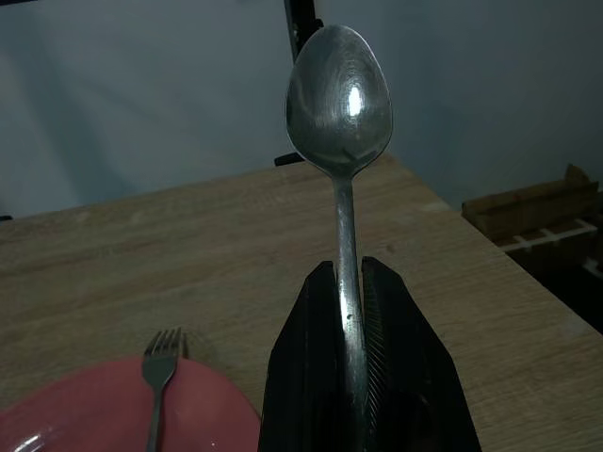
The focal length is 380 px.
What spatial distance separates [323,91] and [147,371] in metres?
0.21

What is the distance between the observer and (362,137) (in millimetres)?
125

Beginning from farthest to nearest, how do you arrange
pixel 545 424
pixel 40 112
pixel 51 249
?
pixel 40 112, pixel 51 249, pixel 545 424

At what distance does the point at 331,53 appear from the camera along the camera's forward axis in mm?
130

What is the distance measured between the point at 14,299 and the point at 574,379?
45.1 centimetres

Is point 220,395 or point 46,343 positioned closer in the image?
point 220,395

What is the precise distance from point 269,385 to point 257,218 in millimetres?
363

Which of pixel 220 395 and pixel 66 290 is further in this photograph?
pixel 66 290

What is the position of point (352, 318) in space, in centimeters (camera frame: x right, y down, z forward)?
(1.1, 2.2, 8.5)

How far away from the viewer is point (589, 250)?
108.7 centimetres

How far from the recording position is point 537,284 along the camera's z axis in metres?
0.28

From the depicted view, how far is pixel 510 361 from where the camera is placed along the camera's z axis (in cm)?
22.7

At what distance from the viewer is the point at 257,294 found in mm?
315

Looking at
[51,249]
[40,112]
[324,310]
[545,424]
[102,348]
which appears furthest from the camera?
[40,112]

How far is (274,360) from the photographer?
0.07 metres

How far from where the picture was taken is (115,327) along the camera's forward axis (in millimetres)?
305

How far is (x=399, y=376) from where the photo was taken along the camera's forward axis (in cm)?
6.6

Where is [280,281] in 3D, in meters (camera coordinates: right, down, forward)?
(-0.018, 0.052, 0.327)

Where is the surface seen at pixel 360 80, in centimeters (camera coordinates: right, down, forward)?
(2.0, -4.7, 12.7)

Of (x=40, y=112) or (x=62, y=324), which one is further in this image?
(x=40, y=112)

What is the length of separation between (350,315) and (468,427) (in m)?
0.03

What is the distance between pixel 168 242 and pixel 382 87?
0.34 m

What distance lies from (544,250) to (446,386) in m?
1.20
